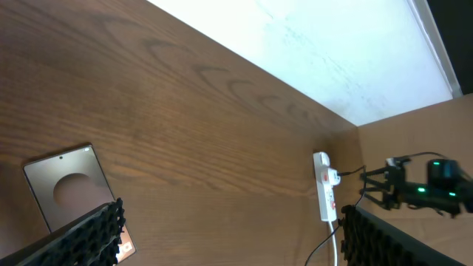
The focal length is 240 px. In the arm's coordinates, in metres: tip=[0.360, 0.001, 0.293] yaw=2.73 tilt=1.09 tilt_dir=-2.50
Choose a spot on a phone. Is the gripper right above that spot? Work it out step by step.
Phone: pixel (69, 188)
Going straight down, the gripper lands at: (70, 230)
Offset right in the picture ≈ -0.014 m
Offset up in the picture ≈ 0.050 m
Picture right, in the arm's axes = (cos(yaw), sin(yaw)) = (cos(2.73), sin(2.73)) = (-0.916, 0.400)
Picture up, in the arm's axes = (-sin(yaw), cos(yaw)) = (-0.400, -0.916)
Move = offset right × picture right + offset up × picture up = -0.014 × (-0.916, 0.400) + 0.050 × (-0.400, -0.916) = (-0.007, -0.051) m
Goal = tip + move = (0.360, 0.001) + (-0.007, -0.051) = (0.353, -0.050) m
Distance to move = √((-0.007)² + (-0.051)²) = 0.051 m
Lined up (within 0.02 m)? 0.051 ≥ 0.02, so no
